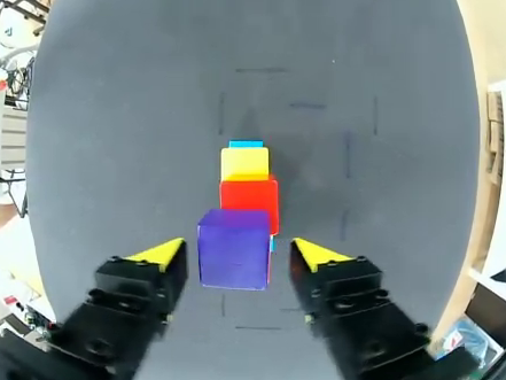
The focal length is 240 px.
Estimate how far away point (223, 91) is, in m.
0.241
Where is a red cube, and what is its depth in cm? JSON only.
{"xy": [238, 194], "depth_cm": 12.5}
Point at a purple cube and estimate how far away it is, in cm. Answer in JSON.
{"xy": [233, 242], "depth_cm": 9.3}
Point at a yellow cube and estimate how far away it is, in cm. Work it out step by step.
Pixel: (243, 163)
Edge pixels: (221, 165), (267, 163)
Size in pixels = √((267 − 221)² + (165 − 163)²) = 46 px
Real size ≈ 2.9 cm
Depth = focal length × real size ÷ size in pixels = 240 × 2.9 ÷ 46 = 15.1 cm
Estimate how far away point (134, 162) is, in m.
0.252
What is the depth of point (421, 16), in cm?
21.4
